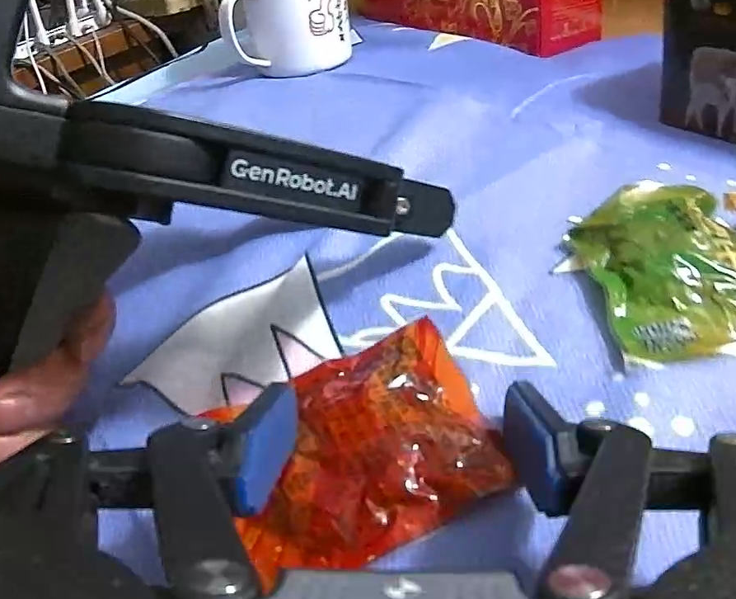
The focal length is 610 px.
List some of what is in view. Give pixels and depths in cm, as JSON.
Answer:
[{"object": "green foil packet", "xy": [678, 270], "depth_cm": 17.9}, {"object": "crinkly orange-red snack packet", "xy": [380, 450], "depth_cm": 12.3}]

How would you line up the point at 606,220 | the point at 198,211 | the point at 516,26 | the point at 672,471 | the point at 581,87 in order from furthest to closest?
the point at 516,26, the point at 581,87, the point at 198,211, the point at 606,220, the point at 672,471

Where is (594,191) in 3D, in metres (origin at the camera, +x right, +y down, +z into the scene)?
(0.093, -0.043, 0.236)

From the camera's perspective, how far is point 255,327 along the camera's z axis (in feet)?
0.661

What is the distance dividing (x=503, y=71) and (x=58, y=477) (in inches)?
14.05

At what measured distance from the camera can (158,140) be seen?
0.380 ft

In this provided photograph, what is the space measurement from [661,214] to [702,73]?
12.3 centimetres

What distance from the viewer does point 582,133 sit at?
0.281 meters

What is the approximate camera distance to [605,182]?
0.790 feet

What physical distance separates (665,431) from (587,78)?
27.1 cm

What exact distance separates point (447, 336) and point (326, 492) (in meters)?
0.075

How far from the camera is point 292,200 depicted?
0.449 ft

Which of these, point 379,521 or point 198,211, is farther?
point 198,211

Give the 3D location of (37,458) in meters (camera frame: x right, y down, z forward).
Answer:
(-0.051, 0.025, 0.082)

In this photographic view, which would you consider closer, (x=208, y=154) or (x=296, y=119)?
(x=208, y=154)

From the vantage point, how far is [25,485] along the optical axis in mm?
76

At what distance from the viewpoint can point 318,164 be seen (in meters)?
0.135

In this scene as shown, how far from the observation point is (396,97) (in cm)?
35.0
